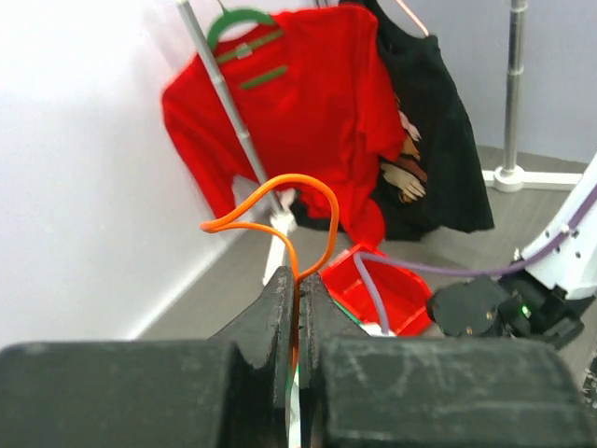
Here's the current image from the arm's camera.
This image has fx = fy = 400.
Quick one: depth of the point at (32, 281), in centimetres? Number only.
67
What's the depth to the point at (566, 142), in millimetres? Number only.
840
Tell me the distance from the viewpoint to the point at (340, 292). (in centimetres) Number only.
75
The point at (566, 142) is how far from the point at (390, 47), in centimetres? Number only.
48
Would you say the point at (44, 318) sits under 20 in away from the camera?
no
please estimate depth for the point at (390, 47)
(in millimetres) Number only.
640
